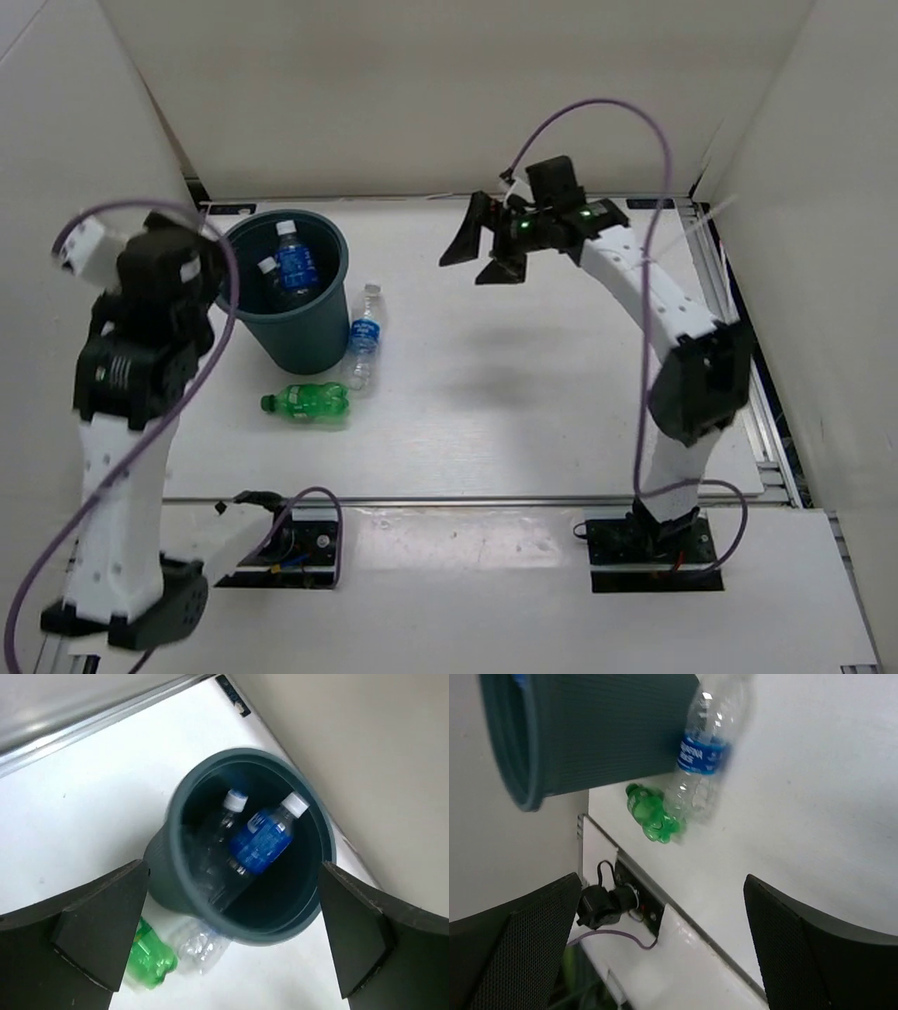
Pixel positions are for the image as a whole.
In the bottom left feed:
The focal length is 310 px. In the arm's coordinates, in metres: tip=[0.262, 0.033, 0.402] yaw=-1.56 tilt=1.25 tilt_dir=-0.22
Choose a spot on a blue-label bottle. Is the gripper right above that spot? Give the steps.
Blue-label bottle: at (263, 838)
Where the gripper would land: (100, 906)
Offset right in the image ≈ 0.149 m
Offset up in the image ≈ 0.078 m
Image right, in the arm's axes = (cos(yaw), sin(yaw)) = (cos(-1.56), sin(-1.56)) = (0.011, -1.000)
Image up, in the arm's axes = (-sin(yaw), cos(yaw)) = (1.000, 0.011)
Move = offset right * image right + offset up * image up = 0.149 * (0.011, -1.000) + 0.078 * (1.000, 0.011) = (0.080, -0.148) m
Goal = tip + move = (0.262, 0.033) + (0.080, -0.148) = (0.342, -0.115) m
Length of the move = sqrt(0.080^2 + (-0.148)^2) = 0.168 m
Lined up (within 0.02 m)? 0.168 >= 0.02, so no
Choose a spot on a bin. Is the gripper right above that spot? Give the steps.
Bin: at (312, 813)
Where the gripper would land: (100, 906)
Offset right in the image ≈ 0.216 m
Offset up in the image ≈ 0.120 m
Image right, in the arm's axes = (cos(yaw), sin(yaw)) = (cos(-1.56), sin(-1.56)) = (0.011, -1.000)
Image up, in the arm's axes = (-sin(yaw), cos(yaw)) = (1.000, 0.011)
Move = offset right * image right + offset up * image up = 0.216 * (0.011, -1.000) + 0.120 * (1.000, 0.011) = (0.122, -0.215) m
Goal = tip + move = (0.262, 0.033) + (0.122, -0.215) = (0.384, -0.182) m
Length of the move = sqrt(0.122^2 + (-0.215)^2) = 0.247 m
Lined up (within 0.02 m)? 0.247 >= 0.02, so no
